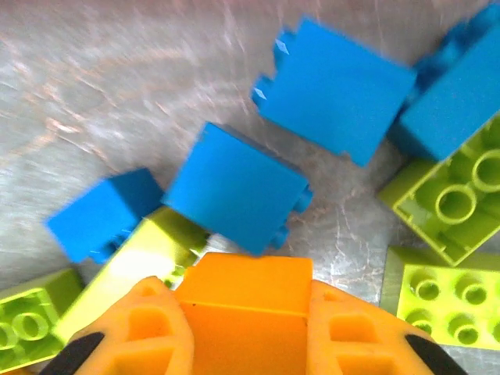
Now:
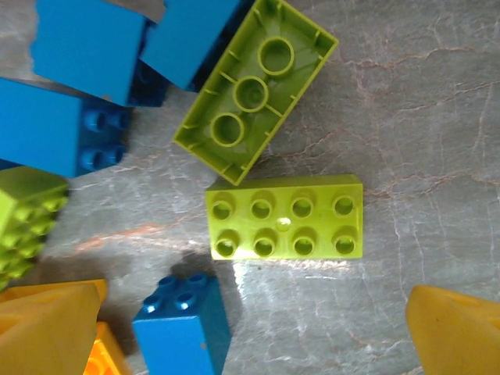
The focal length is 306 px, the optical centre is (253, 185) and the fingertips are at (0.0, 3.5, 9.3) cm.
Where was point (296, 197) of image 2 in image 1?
out of view
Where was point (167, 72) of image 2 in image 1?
[430, 143]
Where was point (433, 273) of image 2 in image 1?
out of view
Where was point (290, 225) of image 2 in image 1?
[494, 313]
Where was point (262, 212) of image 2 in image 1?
[477, 297]
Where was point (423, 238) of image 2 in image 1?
out of view
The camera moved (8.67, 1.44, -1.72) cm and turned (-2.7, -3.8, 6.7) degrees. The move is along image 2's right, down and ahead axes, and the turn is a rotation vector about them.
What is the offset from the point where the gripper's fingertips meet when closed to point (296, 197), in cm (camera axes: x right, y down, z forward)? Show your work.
Same point in image 1: out of view, so can't triangulate
Estimated depth ≈ 12.1 cm
Right of the camera = (x − centre x) × depth ÷ focal length = (296 − 253) × 12.1 ÷ 306 = 1.7 cm
Down from the camera = (y − centre y) × depth ÷ focal length = (197 − 185) × 12.1 ÷ 306 = 0.5 cm
Offset = (right, down, depth) − fingertips = (1.7, 0.5, 12.1) − (0.0, 3.5, 9.3) = (1.7, -3.0, 2.8) cm
Between the fingers? no
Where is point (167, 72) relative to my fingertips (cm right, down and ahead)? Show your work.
Same point in image 1: (430, 143)
Lens distortion: small
Corrected for the turn = (430, 143) rotated by (2.7, 3.8, -6.7) degrees = (453, 103)
Parallax in x = 453 − 167 = 286 px
Pixels from centre = 453 − 253 = 200 px
Depth = (focal length × move right − pixels from centre × move ahead) ÷ parallax = (306 × 8.67 − 200 × (-1.72)) ÷ 286 = (2653.02 − (-344)) ÷ 286 = 2997.02 ÷ 286 = 10.5 cm
Right of the camera = (x − centre x) × depth ÷ focal length = (167 − 253) × 10.5 ÷ 306 = -3.0 cm
Down from the camera = (y − centre y) × depth ÷ focal length = (72 − 185) × 10.5 ÷ 306 = -3.9 cm
Offset = (right, down, depth) − fingertips = (-3.0, -3.9, 10.5) − (0.0, 3.5, 9.3) = (-3.0, -7.4, 1.2) cm
Between the fingers? no
